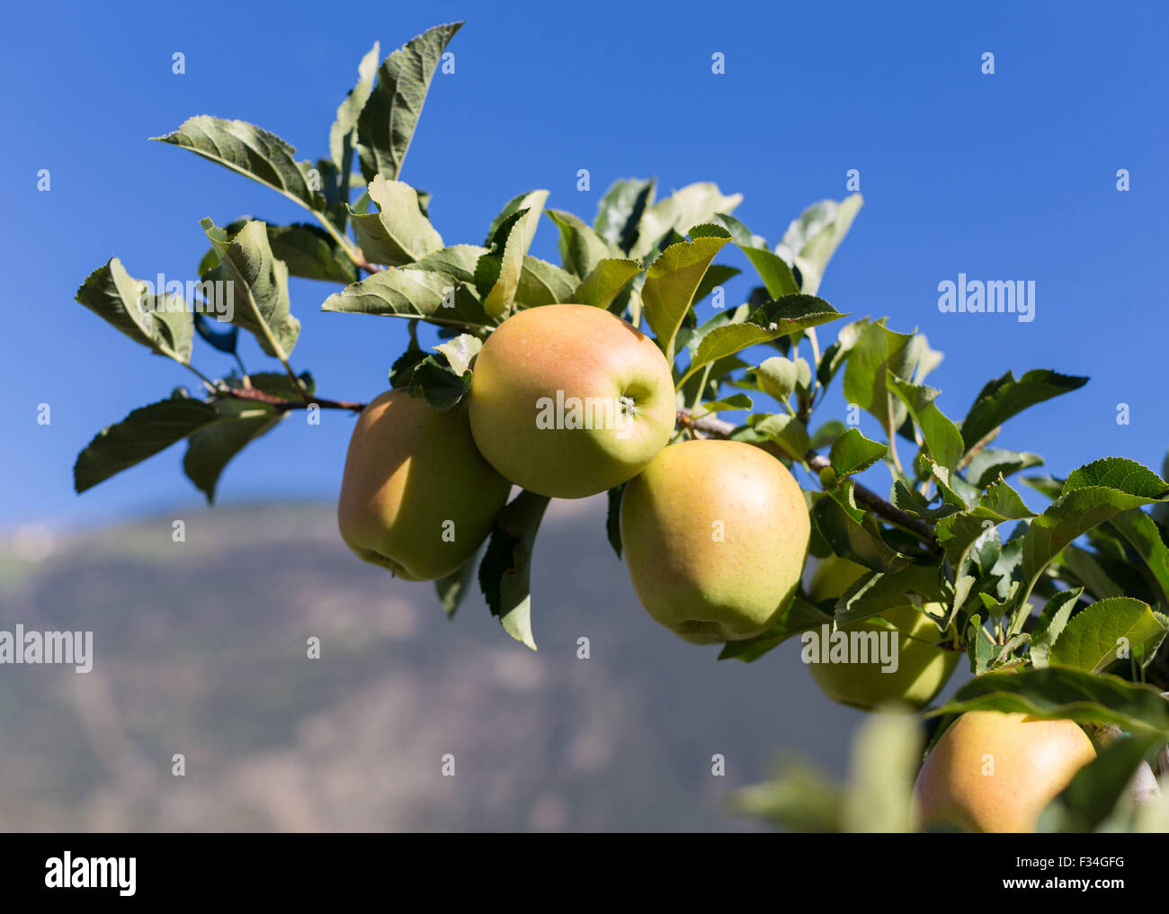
Say which is nearer to the lens: the cluster of apples seen at [580, 448] or the twig seen at [821, 464]. Answer in JSON.
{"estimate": "cluster of apples"}

Say which is nearer to the lens: the point at [243, 309] or the yellow-green apple seen at [569, 401]. Answer in JSON.
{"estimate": "yellow-green apple seen at [569, 401]"}

how far is it the point at [389, 288] to the cluster of apples seen at [580, 448]
Use metres. Round it. Answer in JSON.
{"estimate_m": 0.10}

